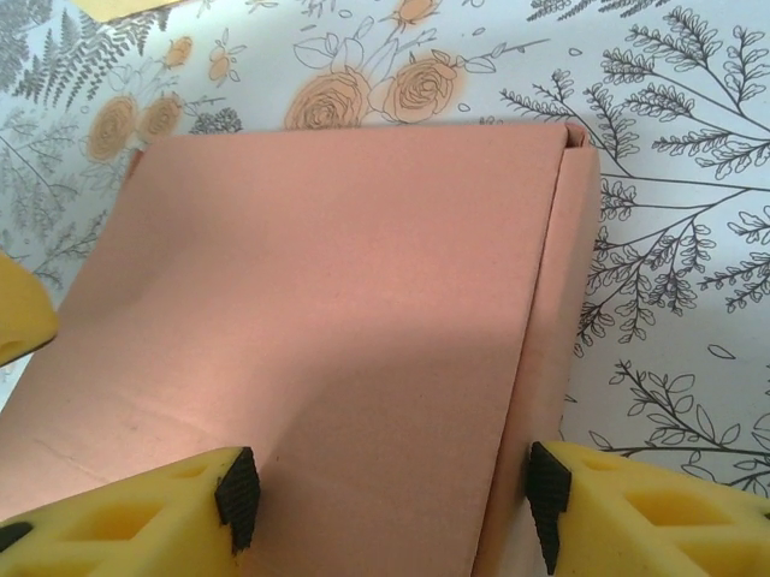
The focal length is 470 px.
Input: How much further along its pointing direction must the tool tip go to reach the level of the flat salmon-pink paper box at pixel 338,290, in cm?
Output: 3.1
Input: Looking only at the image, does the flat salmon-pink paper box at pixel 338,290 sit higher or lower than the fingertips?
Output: higher
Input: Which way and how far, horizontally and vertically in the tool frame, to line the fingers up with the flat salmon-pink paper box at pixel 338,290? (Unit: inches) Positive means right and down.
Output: [-0.5, -1.0]
